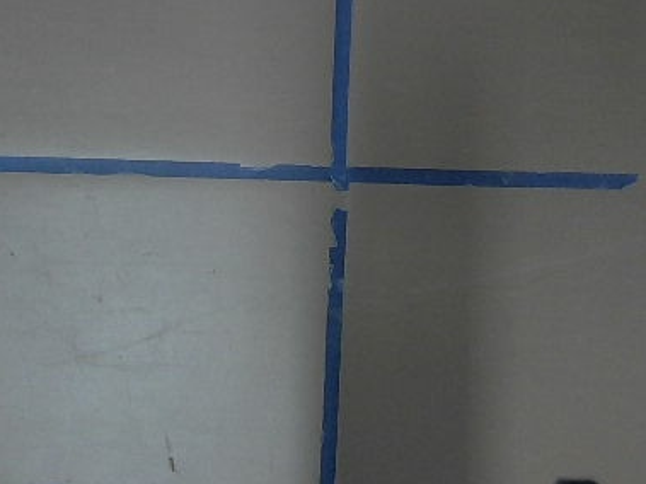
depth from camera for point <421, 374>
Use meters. Point <421, 374> sits about 0.521 meters away.
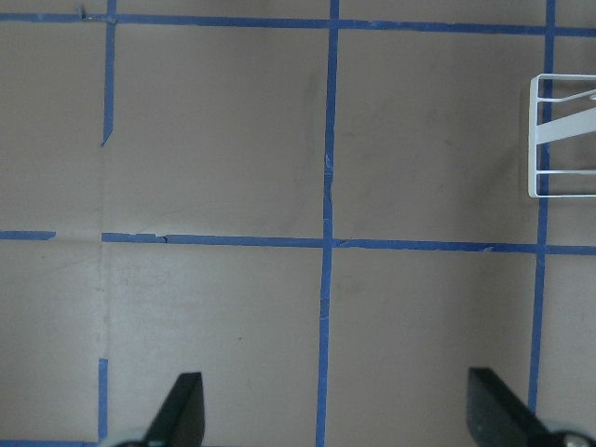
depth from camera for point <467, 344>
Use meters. Point <467, 344> sits about 0.482 meters away.
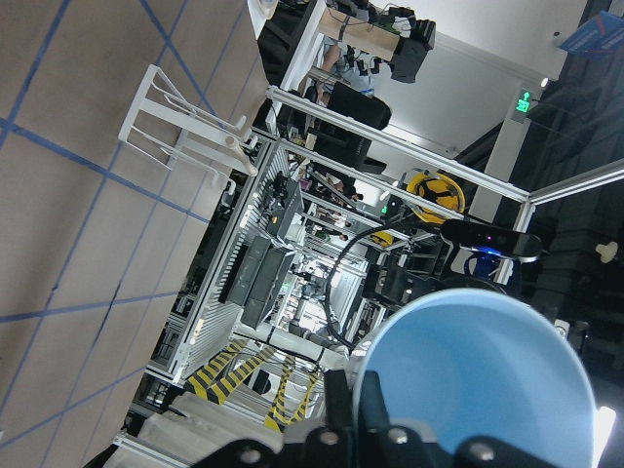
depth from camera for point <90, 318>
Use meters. Point <90, 318> sits about 0.885 meters away.
